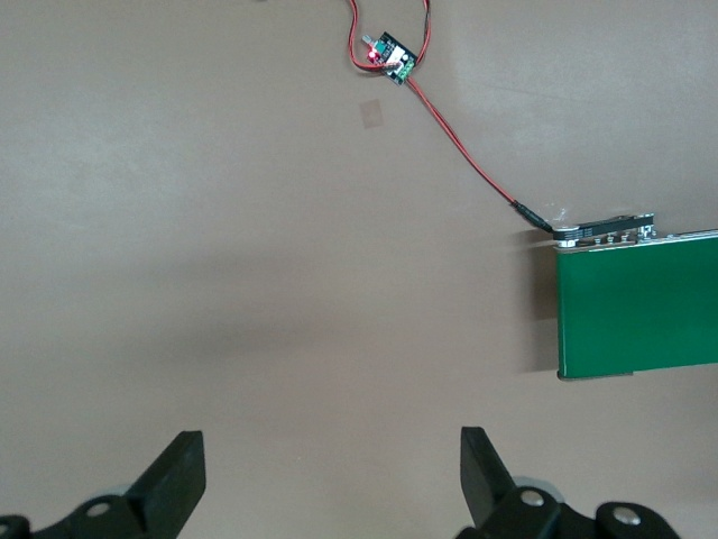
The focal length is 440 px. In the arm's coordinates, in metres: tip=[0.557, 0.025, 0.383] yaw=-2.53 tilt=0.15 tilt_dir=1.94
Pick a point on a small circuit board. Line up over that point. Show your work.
Small circuit board: at (387, 57)
Where the gripper would land: (365, 250)
Gap right in the image: about 0.030 m
Gap up in the image: about 0.220 m
Image right, in the arm's axes = (cos(yaw), sin(yaw)) = (cos(-2.53), sin(-2.53)) = (-0.819, -0.574)
Image up, in the arm's axes = (-sin(yaw), cos(yaw)) = (0.574, -0.819)
Move = gap right * image right + gap up * image up = 0.030 * (-0.819, -0.574) + 0.220 * (0.574, -0.819) = (0.102, -0.197) m
Goal = tip + move = (0.557, 0.025) + (0.102, -0.197) = (0.659, -0.172) m
Length of the move = sqrt(0.102^2 + (-0.197)^2) = 0.222 m
Lined up before moving (within 0.02 m)? 0.222 >= 0.02, so no
